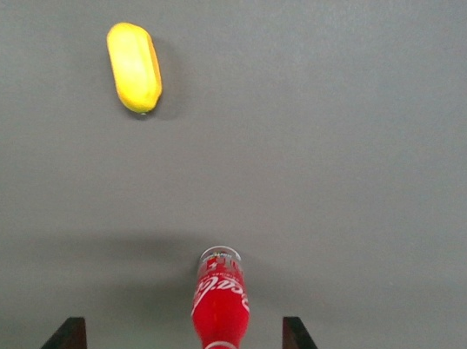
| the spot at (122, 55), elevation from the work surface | 0.043 m. |
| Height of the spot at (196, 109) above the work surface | 0.000 m. |
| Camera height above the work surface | 0.372 m. |
